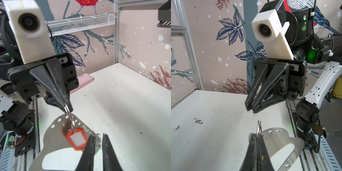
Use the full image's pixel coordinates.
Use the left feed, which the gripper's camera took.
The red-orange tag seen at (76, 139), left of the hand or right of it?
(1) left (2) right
(1) left

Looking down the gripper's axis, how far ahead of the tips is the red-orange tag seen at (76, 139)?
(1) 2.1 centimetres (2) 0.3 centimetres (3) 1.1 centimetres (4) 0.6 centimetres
(1) 2.1 centimetres

